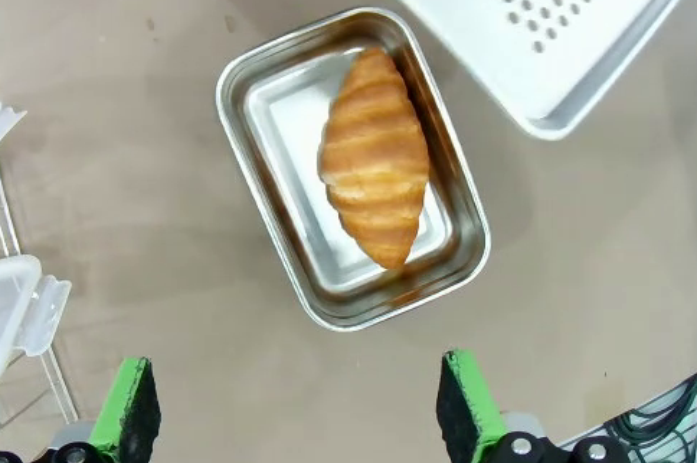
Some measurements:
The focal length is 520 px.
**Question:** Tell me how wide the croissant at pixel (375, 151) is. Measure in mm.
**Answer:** Around 69 mm.

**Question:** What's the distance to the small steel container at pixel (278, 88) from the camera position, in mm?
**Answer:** Around 355 mm.

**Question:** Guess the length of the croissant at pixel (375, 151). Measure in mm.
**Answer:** Around 118 mm.

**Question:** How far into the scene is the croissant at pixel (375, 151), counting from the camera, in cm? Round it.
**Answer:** Around 32 cm.

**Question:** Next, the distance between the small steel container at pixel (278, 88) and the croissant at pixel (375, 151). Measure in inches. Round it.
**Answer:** Around 3 in.

